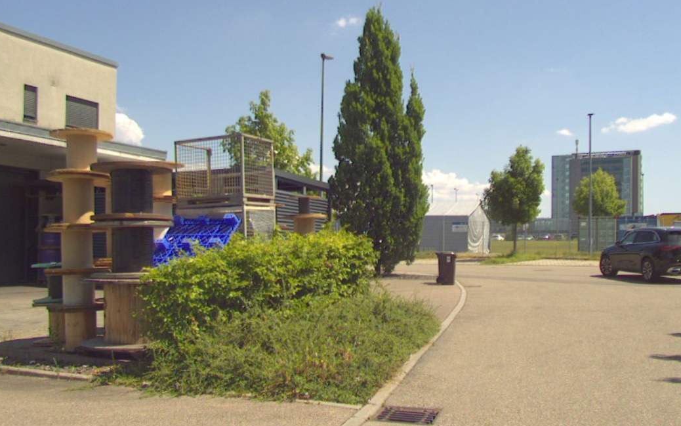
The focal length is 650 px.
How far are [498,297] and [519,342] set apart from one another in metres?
6.17

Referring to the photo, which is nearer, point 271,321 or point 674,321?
point 271,321

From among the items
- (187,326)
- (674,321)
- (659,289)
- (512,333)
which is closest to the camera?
(187,326)

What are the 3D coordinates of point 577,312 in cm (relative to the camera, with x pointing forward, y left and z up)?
(1161, -422, -173)

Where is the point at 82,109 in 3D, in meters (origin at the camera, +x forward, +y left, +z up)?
(26.58, 10.40, 4.05)

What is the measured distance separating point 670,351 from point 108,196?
7600 millimetres

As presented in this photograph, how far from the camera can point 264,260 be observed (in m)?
7.75

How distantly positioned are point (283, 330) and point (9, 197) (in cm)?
2034

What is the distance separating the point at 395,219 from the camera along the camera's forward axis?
22198 millimetres

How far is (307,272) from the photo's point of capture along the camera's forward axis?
887 centimetres

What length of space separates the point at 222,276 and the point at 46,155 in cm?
2002

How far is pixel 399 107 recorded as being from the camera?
73.5ft

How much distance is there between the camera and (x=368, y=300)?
9977mm

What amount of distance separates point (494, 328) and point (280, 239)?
3750 mm

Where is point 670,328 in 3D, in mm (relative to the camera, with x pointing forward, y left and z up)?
(9497, -4802, -1639)

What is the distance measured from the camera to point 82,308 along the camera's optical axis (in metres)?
8.24

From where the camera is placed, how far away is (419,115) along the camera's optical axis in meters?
22.8

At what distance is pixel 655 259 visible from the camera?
18972 millimetres

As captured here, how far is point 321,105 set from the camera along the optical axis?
25137mm

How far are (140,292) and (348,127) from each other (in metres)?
16.4

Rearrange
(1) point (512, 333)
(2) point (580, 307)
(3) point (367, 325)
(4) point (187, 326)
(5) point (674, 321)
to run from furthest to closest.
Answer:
(2) point (580, 307) → (5) point (674, 321) → (1) point (512, 333) → (3) point (367, 325) → (4) point (187, 326)

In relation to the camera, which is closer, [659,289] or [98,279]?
[98,279]
